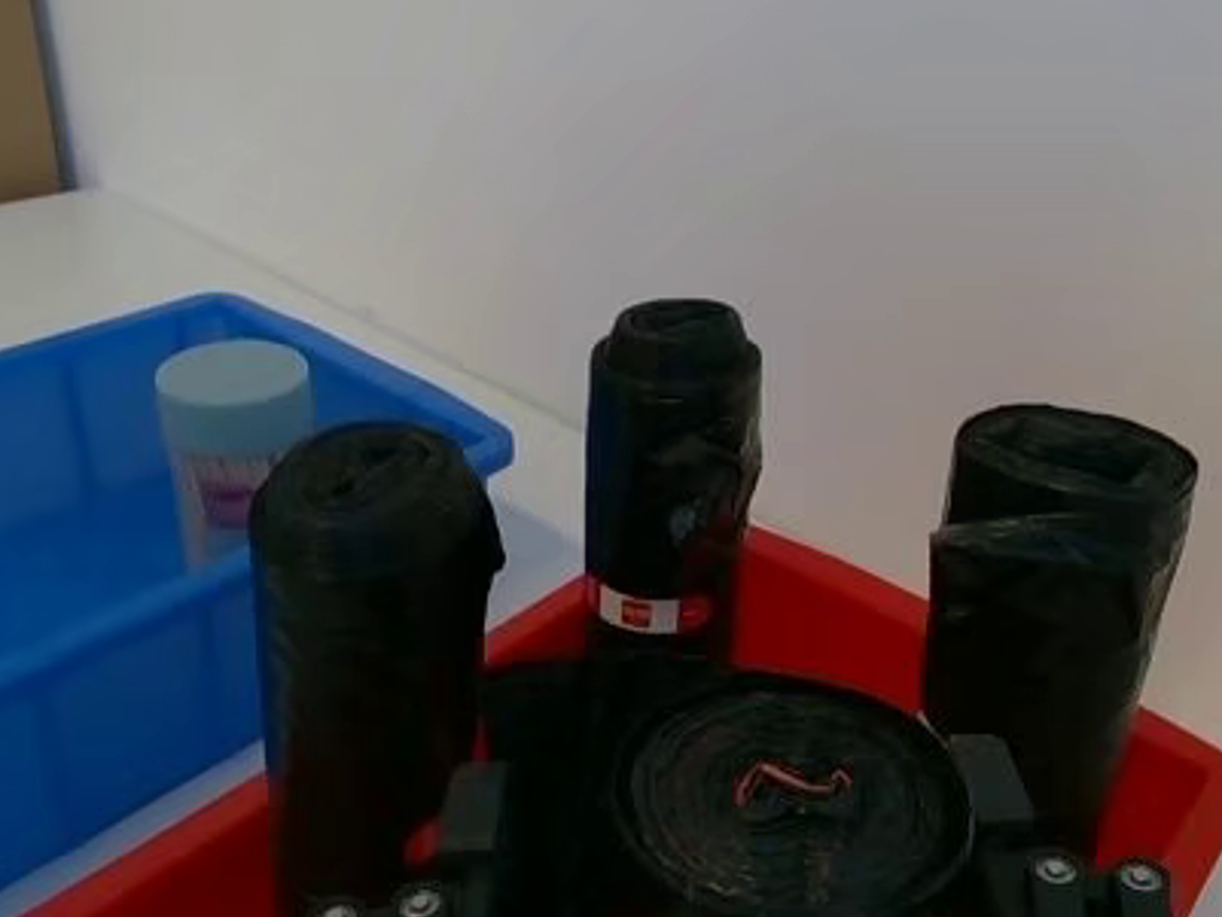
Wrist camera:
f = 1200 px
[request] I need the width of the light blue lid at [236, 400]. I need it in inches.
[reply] about 1.8 in
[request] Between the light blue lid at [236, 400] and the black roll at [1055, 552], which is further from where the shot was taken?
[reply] the light blue lid
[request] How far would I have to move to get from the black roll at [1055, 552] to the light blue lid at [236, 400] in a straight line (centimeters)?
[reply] about 27.6 cm
